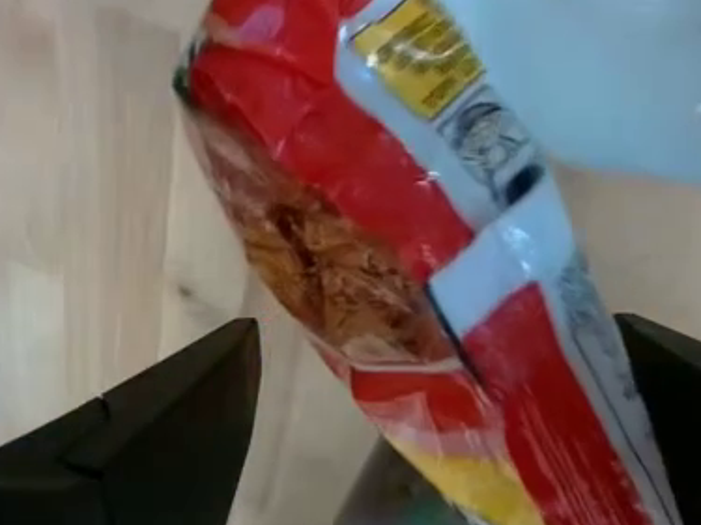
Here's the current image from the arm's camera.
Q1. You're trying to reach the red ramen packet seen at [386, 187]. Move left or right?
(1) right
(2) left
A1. (2) left

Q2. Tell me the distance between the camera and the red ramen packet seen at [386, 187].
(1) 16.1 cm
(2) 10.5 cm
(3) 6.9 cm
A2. (3) 6.9 cm

